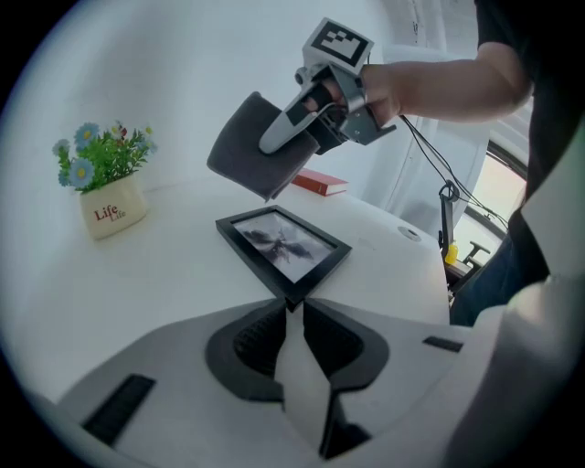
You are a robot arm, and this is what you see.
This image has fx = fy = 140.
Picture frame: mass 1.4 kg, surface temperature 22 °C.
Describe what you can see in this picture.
A white table holds a black picture frame, a pot of artificial-looking flowers and a red book, while a person's arm works a hand-held gripper that grips a dark grey cloth above the frame.
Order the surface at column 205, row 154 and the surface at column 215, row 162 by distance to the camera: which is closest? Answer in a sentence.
Checking the surface at column 205, row 154 against the surface at column 215, row 162, the one with less depth is the surface at column 215, row 162.
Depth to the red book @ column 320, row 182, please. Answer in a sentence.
The distance between the lens and the red book @ column 320, row 182 is 393 millimetres.
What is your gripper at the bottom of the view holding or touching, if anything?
My gripper doesn't appear to be holding anything, though its tips are close to the black picture frame.
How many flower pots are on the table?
There is one flower pot on the table.
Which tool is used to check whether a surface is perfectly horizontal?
A spirit level
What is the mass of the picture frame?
1.4 kg
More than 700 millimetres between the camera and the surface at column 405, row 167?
Yes
